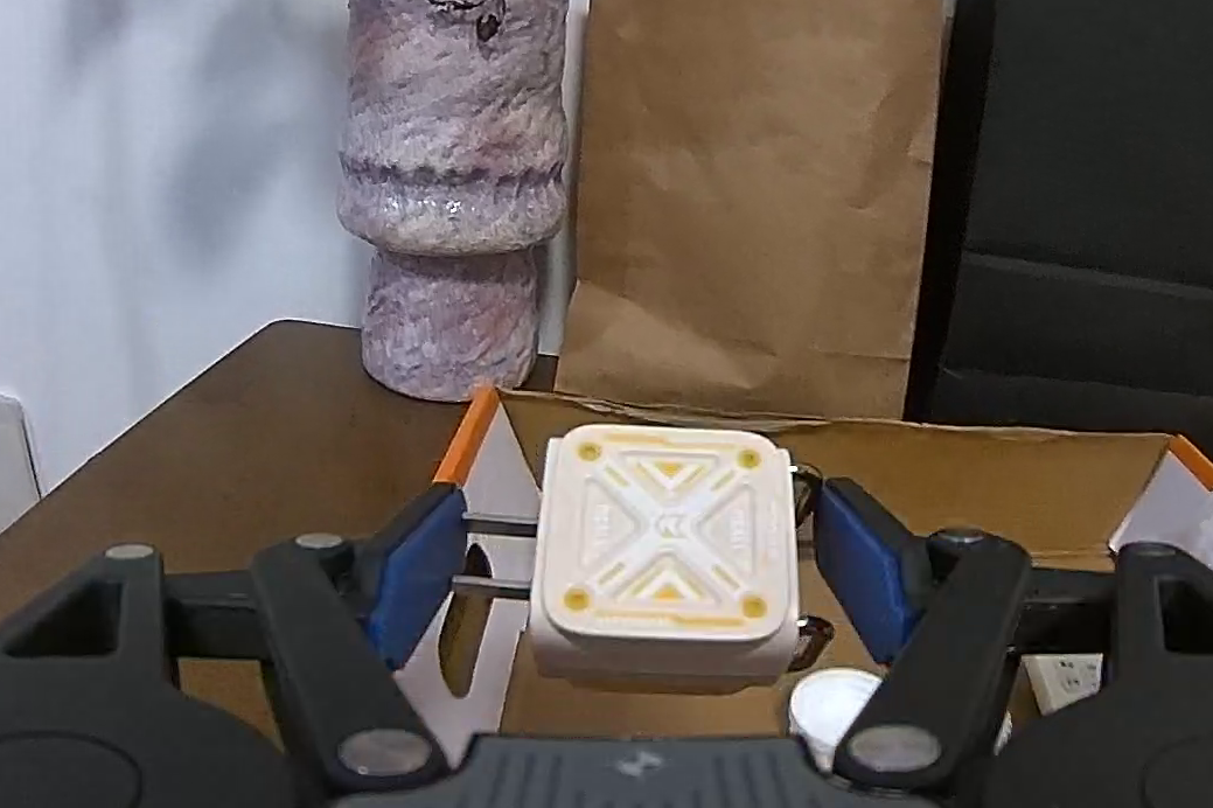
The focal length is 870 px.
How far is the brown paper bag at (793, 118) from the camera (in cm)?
50.8
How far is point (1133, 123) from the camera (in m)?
0.404
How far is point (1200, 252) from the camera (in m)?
0.414
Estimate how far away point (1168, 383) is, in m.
0.435
